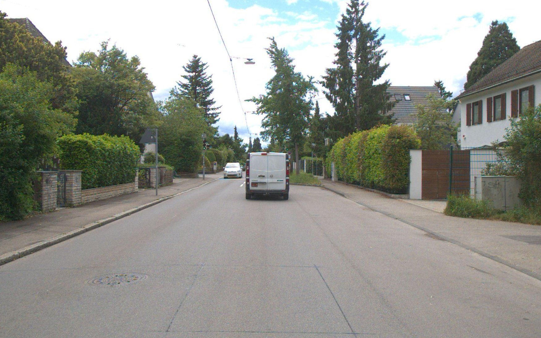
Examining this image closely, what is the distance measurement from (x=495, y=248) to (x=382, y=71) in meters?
35.1

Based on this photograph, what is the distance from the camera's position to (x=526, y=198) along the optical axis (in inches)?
570

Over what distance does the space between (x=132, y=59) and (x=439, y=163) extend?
22.4 metres

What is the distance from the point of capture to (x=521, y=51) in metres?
34.2

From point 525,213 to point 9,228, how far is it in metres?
13.1

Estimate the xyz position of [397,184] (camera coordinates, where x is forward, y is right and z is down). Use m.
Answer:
(21.76, 5.56, 0.63)

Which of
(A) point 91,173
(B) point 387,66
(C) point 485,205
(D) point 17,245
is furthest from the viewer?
(B) point 387,66

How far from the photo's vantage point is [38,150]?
1336cm

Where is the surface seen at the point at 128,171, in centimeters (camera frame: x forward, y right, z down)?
(2243, -632, 9)

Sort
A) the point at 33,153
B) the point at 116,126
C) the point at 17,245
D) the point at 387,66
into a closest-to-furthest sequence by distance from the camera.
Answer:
1. the point at 17,245
2. the point at 33,153
3. the point at 116,126
4. the point at 387,66

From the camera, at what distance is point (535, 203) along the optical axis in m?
14.2

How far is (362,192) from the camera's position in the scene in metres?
25.0

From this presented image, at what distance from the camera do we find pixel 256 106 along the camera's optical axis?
46452mm

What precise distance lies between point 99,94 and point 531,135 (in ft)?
87.9

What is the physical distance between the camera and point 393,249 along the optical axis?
9313mm

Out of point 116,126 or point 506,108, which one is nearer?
point 506,108

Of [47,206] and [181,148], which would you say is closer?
[47,206]

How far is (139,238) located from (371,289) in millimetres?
5923

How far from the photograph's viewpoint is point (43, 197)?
46.6ft

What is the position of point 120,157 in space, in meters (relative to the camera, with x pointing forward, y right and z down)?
(20.54, -6.11, -0.46)

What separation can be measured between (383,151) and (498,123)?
10336 mm

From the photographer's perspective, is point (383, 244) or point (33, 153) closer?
point (383, 244)

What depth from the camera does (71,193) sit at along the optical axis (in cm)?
1641
